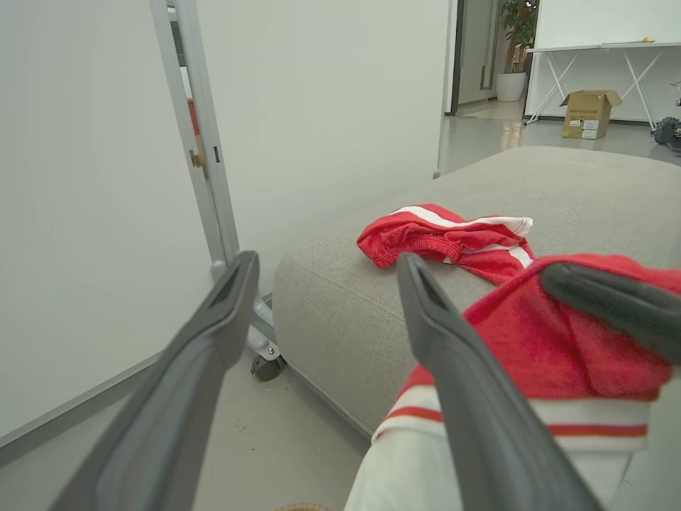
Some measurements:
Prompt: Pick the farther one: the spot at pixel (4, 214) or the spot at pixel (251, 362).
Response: the spot at pixel (251, 362)

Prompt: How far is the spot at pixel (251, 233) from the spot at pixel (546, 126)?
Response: About 365.9 centimetres, straight-line.

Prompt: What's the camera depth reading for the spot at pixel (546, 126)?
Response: 347.9 centimetres.

